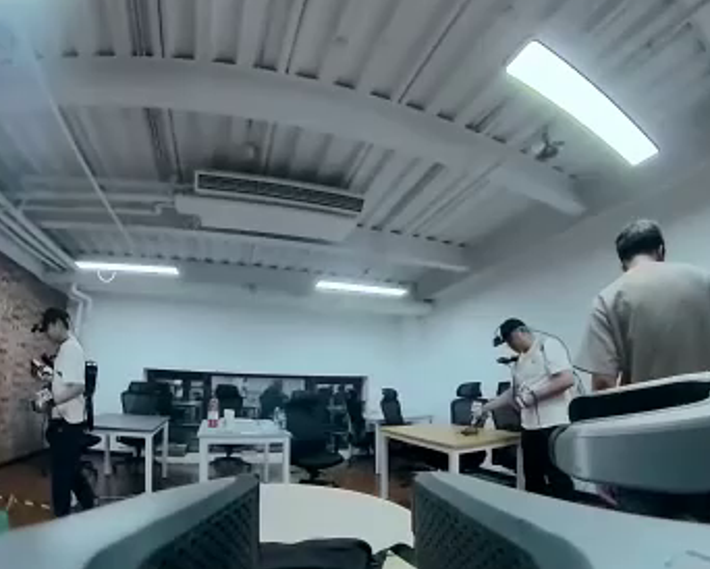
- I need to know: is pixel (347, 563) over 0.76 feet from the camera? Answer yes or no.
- yes
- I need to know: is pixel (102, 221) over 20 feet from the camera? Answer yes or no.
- no
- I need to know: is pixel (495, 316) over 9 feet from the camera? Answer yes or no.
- yes
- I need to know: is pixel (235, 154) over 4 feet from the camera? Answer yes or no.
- yes
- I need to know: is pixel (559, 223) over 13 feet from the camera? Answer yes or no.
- no
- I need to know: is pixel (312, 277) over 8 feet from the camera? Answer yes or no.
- yes
